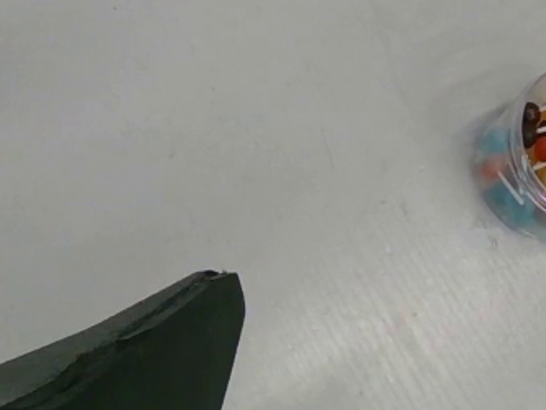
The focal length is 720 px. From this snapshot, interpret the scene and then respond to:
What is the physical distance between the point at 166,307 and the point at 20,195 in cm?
26.4

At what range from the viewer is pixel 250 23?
39.8 cm

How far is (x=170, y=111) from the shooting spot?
0.384m

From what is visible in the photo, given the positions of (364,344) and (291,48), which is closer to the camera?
(364,344)

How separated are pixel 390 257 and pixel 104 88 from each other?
16.6cm

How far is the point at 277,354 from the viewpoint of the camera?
1.167 feet

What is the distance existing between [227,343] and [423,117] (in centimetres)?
26.7

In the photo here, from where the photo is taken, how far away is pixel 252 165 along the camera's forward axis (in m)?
0.378

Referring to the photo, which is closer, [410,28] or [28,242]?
[28,242]

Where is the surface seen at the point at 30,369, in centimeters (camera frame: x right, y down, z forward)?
(-3.0, 2.1, 10.2)

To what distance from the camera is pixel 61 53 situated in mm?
389

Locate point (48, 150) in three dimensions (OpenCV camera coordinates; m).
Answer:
(-0.104, -0.026, 0.377)

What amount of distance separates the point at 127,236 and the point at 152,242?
0.012 metres

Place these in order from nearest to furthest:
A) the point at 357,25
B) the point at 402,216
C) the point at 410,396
the point at 410,396
the point at 402,216
the point at 357,25

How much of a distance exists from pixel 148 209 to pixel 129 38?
9.1 centimetres

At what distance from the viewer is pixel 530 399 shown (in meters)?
0.354

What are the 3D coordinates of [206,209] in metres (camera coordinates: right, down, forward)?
(-0.031, 0.002, 0.372)

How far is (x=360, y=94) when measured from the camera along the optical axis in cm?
39.1

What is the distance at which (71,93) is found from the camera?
1.261ft

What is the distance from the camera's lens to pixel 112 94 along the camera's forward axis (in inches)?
15.15

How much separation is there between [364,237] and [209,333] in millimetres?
240

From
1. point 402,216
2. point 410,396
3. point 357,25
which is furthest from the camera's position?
point 357,25

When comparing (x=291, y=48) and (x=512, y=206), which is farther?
(x=291, y=48)
